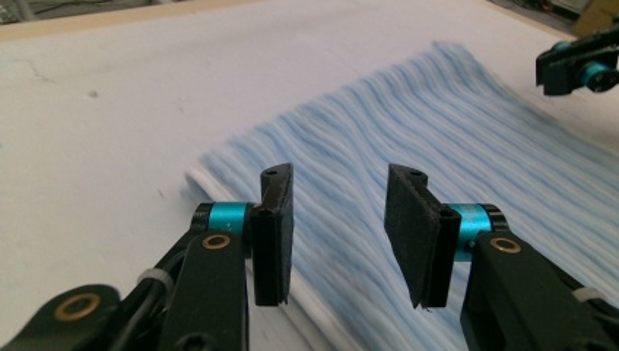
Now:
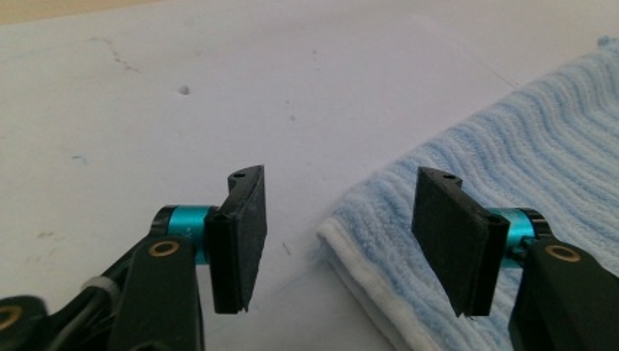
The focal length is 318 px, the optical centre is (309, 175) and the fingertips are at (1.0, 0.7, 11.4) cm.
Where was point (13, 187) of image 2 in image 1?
out of view
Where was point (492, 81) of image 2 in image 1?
[351, 76]
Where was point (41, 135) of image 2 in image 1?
out of view
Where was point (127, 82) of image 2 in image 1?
[43, 90]
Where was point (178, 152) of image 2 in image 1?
[83, 137]
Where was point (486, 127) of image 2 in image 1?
[333, 105]
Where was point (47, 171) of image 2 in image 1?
out of view
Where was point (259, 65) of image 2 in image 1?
[159, 74]
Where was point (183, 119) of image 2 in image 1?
[89, 114]
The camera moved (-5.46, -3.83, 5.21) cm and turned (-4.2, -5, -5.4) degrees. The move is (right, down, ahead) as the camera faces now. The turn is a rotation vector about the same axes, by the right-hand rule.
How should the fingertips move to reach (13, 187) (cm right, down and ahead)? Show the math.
In image 1: out of view, so can't triangulate
Depth by eye ~ 12.3 cm
Right of the camera ~ -11.6 cm
Down from the camera ~ 0.5 cm
Offset = (right, down, depth) - fingertips = (-11.6, 0.5, 12.3) - (1.0, 0.7, 11.4) = (-12.6, -0.2, 0.9) cm
Between the fingers? no
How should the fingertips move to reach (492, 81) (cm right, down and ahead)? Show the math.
In image 1: (351, 76)
Lens distortion: small
With the camera's turn undone = (351, 76) rotated by (4.2, 5, 5.4) degrees = (392, 54)
Shift in x = 392 - 492 = -100 px
Pixels from centre = 392 - 309 = 83 px
Depth = (focal length * move right - pixels from centre * move ahead) / shift = (318 * (-5.46) - 83 * 5.21) / (-100) = (-1736.28 - 432.43) / (-100) = -2168.71 / (-100) = 21.7 cm
Right of the camera = (x - centre x) * depth / focal length = (492 - 309) * 21.7 / 318 = 12.5 cm
Down from the camera = (y - centre y) * depth / focal length = (81 - 175) * 21.7 / 318 = -6.4 cm
Offset = (right, down, depth) - fingertips = (12.5, -6.4, 21.7) - (1.0, 0.7, 11.4) = (11.5, -7.1, 10.3) cm
Between the fingers? no
